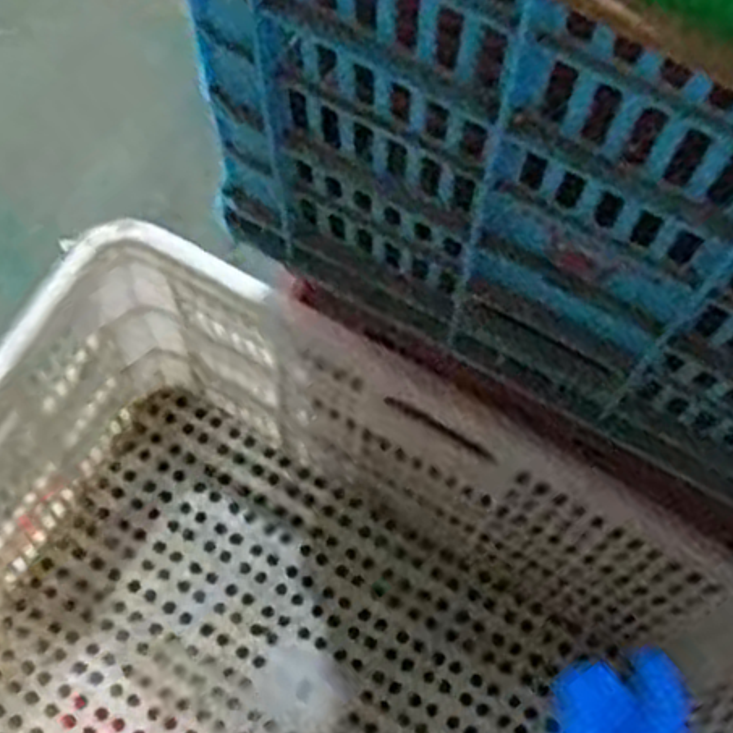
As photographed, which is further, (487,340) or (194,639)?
(194,639)

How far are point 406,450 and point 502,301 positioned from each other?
31.4 centimetres

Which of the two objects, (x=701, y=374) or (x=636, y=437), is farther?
(x=636, y=437)

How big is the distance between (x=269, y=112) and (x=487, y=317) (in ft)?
0.591

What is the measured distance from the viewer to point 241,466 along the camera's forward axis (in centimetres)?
114.0

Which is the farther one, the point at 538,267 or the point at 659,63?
the point at 538,267

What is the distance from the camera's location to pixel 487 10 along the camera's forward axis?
0.441m

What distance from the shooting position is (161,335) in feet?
3.536

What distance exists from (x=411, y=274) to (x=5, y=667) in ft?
1.960

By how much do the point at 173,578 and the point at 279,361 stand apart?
0.255 m

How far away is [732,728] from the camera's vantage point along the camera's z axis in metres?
0.795

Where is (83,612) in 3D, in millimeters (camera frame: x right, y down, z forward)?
(-265, 230, 1079)

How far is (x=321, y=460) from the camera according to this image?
1.129 meters

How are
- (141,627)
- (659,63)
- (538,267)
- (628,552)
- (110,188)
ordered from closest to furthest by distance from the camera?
1. (659,63)
2. (538,267)
3. (628,552)
4. (141,627)
5. (110,188)

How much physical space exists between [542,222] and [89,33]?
860mm

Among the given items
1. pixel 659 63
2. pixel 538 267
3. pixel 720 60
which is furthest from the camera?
pixel 538 267

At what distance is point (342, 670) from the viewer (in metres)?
1.084

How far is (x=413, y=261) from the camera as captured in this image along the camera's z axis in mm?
684

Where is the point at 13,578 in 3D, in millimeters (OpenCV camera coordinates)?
(-329, 198, 1077)

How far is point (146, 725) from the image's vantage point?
105.2cm

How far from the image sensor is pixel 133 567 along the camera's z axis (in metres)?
1.092

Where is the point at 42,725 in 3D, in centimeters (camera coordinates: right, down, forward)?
(-29.3, 32.5, 103.6)

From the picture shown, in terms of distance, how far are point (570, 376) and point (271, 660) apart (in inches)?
20.25
